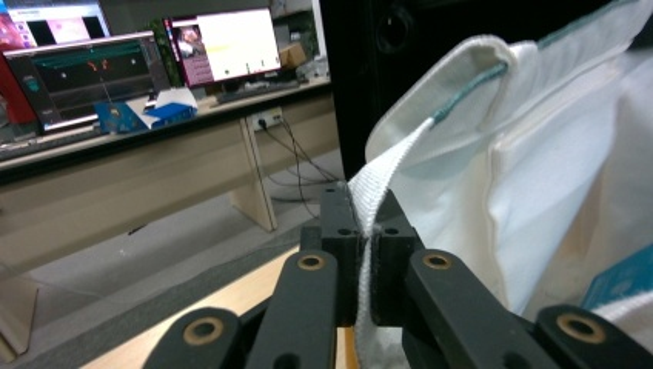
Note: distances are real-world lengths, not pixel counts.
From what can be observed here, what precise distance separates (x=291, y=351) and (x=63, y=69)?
2.026 meters

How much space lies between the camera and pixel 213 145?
164.9cm

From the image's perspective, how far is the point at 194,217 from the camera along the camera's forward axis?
2358mm

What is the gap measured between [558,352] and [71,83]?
2054 millimetres

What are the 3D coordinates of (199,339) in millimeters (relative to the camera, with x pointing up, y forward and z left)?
(-25, 54, 21)

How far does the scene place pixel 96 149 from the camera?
128.2 centimetres

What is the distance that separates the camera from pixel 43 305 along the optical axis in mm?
1682

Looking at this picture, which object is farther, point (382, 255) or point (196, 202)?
point (196, 202)

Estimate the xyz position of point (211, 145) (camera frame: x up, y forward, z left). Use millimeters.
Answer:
(195, 1642, 565)

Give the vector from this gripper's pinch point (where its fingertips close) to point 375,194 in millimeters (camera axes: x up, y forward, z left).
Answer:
(5, -25, -3)

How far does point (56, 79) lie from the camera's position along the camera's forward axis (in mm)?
1553

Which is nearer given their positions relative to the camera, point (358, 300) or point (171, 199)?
point (358, 300)

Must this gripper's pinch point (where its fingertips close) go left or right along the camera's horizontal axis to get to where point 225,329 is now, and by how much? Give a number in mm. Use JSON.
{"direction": "left", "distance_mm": 26}

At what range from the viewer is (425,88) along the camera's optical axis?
0.134 metres

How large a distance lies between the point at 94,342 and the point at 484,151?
1.788 meters

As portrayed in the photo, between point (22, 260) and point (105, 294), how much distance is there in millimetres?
476

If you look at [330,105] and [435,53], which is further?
[330,105]

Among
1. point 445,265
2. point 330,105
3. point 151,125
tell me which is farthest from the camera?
point 330,105

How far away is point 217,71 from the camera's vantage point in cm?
193.4

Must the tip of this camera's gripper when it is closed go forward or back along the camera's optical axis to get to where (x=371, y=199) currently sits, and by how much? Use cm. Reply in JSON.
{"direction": "back", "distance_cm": 2.4}

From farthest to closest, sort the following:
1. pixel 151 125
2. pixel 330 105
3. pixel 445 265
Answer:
pixel 330 105, pixel 151 125, pixel 445 265

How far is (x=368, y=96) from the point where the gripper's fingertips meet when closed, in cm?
146.2

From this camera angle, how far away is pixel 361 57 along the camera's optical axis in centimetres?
144.9

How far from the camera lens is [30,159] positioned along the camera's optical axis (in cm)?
121.2

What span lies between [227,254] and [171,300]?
388mm

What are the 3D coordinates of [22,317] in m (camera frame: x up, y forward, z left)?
(-0.593, 1.482, 1.357)

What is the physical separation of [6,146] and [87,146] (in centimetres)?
46.7
